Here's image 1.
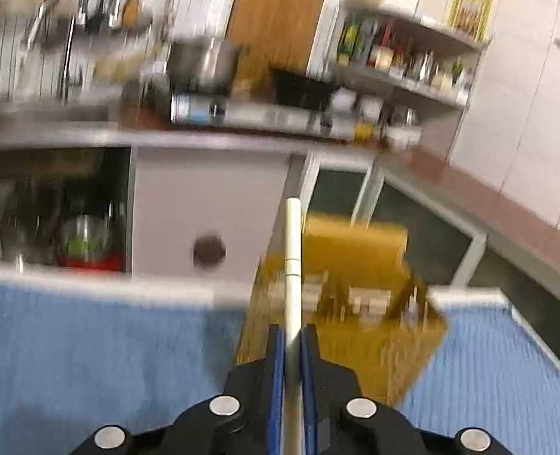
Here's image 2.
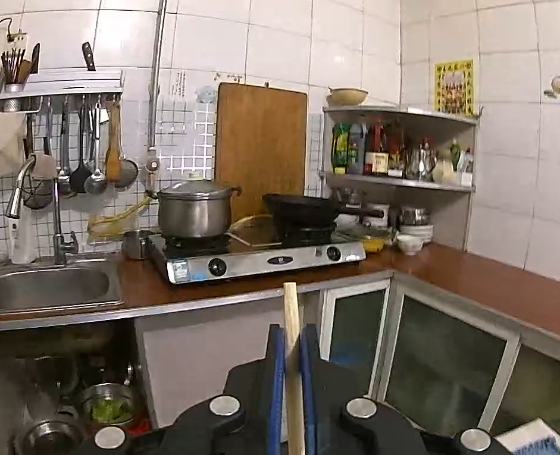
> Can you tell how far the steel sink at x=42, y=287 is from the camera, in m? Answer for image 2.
0.96 meters
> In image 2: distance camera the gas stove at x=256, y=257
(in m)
1.11 meters
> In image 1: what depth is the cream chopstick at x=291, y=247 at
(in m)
0.13 meters
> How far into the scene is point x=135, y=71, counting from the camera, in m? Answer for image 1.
1.29 meters
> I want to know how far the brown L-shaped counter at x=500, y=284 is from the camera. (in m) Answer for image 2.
1.17 meters
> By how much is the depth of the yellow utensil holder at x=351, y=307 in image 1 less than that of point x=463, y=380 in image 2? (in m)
0.72 meters
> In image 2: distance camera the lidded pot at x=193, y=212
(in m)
1.11 meters
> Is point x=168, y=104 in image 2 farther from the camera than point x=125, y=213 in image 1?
Yep
